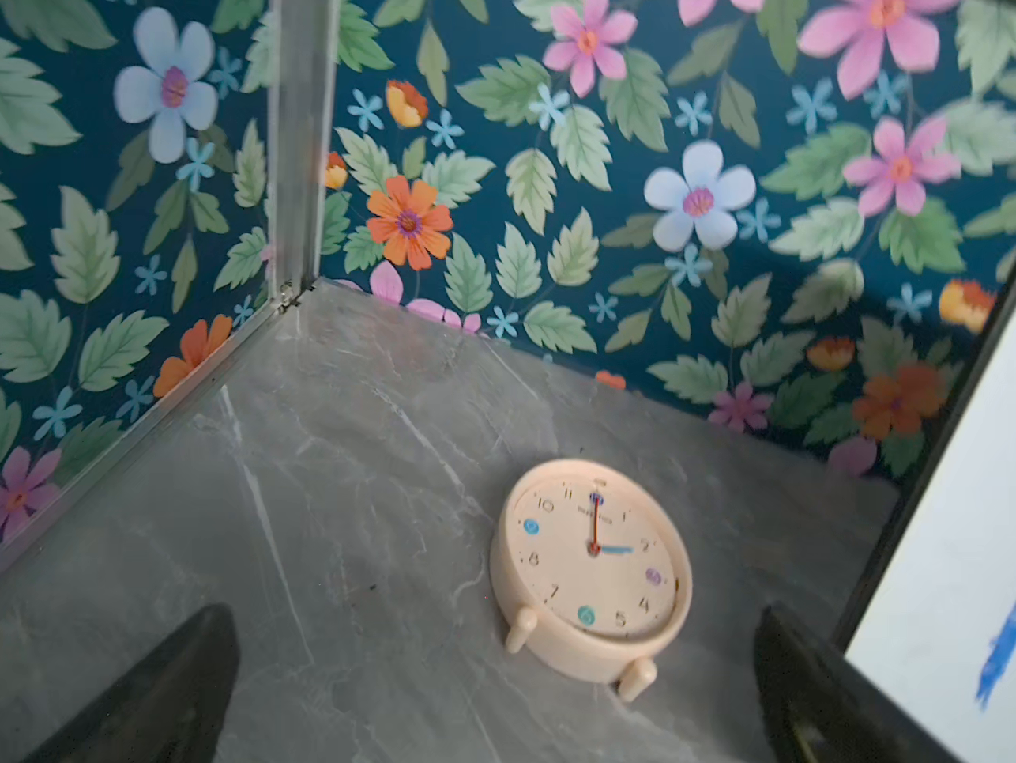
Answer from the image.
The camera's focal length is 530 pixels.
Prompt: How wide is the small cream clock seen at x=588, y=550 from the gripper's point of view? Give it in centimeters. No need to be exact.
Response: 12 centimeters.

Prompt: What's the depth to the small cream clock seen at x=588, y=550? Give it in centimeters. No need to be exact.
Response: 33 centimeters.

